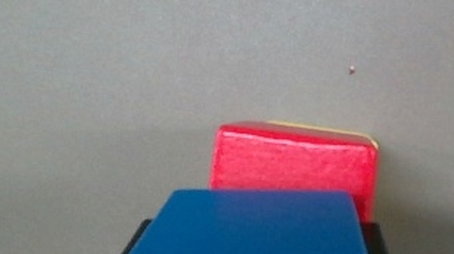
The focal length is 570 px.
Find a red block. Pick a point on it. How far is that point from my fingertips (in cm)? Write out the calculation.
Where the fingertips would meet: pixel (264, 253), depth ≈ 16.4 cm
Red block: pixel (258, 154), depth ≈ 16.8 cm
Forward = object depth - fingertip depth = 16.8 - 16.4 = 0.4 cm
Right of the fingertips ≈ -0.2 cm
Down from the fingertips ≈ -2.8 cm
Distance = √(forward² + right² + down²) = √(0.4² + (-0.2)² + (-2.8)²) = 2.8 cm
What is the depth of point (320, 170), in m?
0.166
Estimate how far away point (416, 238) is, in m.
0.259
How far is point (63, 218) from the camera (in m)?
0.273
